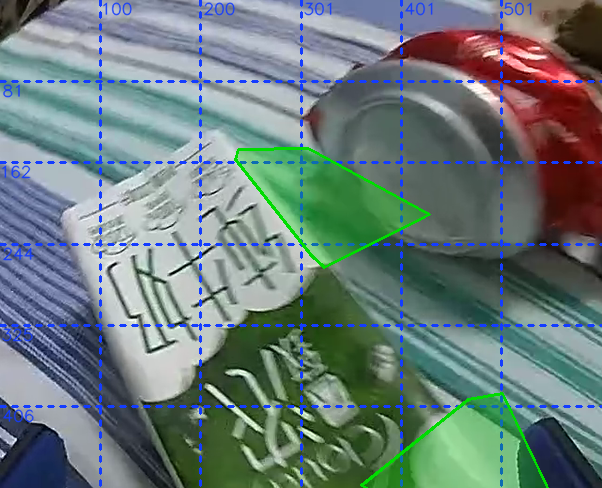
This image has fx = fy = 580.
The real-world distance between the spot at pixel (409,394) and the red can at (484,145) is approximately 2.5 inches.
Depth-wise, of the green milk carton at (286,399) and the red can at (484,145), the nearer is the green milk carton.
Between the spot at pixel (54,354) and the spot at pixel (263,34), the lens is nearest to the spot at pixel (54,354).
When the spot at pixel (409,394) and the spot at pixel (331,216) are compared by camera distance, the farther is the spot at pixel (331,216).
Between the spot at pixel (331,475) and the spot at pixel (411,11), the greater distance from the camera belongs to the spot at pixel (411,11).
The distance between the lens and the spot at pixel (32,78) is 9.9 inches.
